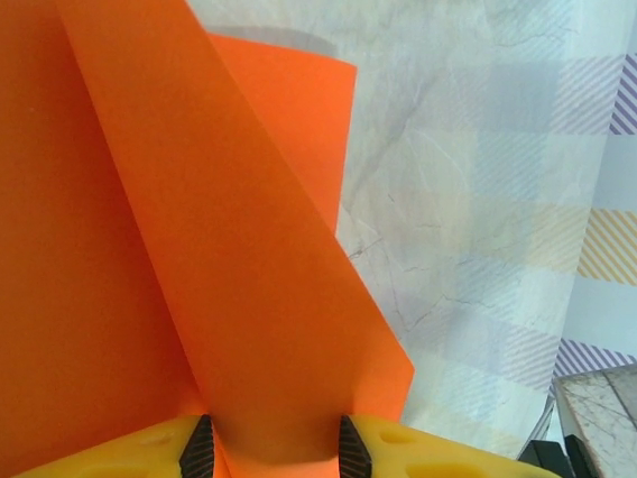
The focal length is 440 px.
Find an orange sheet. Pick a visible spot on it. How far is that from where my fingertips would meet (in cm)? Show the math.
Where the fingertips would meet: pixel (275, 437), depth ≈ 9.3 cm
Orange sheet: pixel (292, 348), depth ≈ 8.6 cm
Forward = object depth - fingertip depth = 8.6 - 9.3 = -0.7 cm
Right of the fingertips ≈ 0.3 cm
Down from the fingertips ≈ -2.0 cm
Straight-line distance = √(forward² + right² + down²) = √((-0.7)² + 0.3² + (-2.0)²) = 2.1 cm
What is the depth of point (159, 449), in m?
0.07
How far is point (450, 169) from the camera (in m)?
0.18
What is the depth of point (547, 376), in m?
0.51
